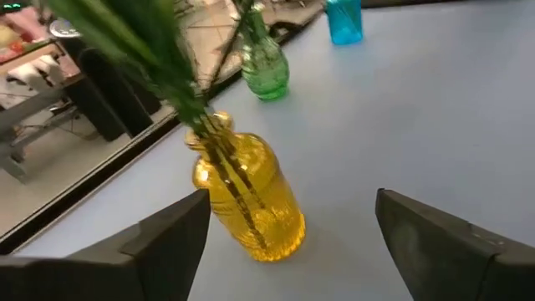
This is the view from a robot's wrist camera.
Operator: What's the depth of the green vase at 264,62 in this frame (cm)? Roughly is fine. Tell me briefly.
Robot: Depth: 40cm.
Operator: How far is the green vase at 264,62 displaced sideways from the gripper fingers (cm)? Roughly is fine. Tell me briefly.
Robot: Around 2cm left.
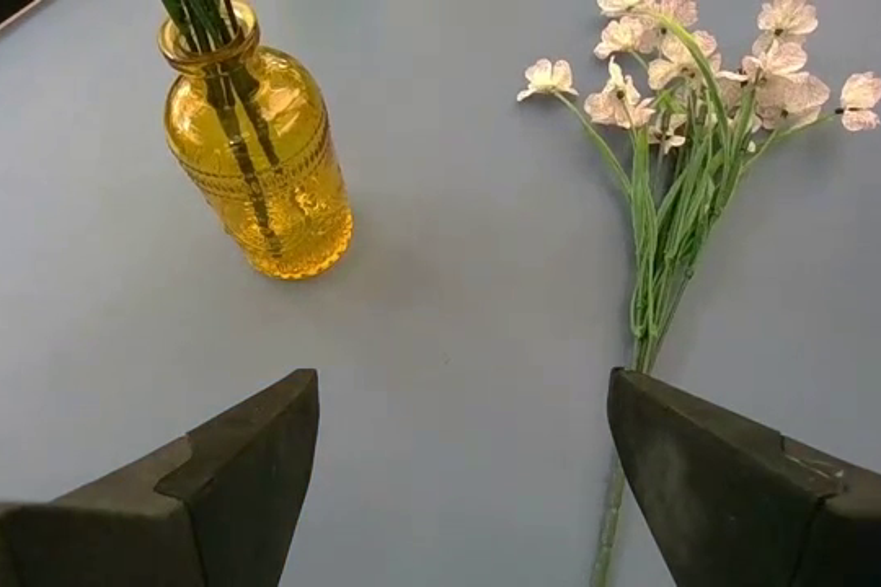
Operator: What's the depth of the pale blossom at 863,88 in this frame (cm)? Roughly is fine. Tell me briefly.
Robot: Depth: 28cm.
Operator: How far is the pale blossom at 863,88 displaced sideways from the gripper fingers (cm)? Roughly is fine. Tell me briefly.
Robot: Around 23cm right.
